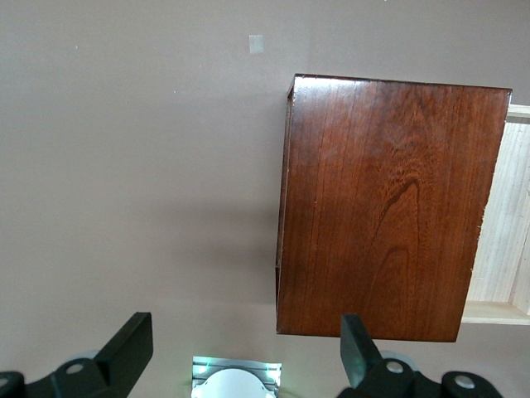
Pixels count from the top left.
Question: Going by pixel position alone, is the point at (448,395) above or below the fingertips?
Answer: below

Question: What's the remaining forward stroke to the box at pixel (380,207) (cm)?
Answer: 24.5

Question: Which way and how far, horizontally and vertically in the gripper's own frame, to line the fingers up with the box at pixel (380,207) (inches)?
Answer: right by 6.0, up by 1.4

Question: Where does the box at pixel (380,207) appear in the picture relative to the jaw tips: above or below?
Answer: above

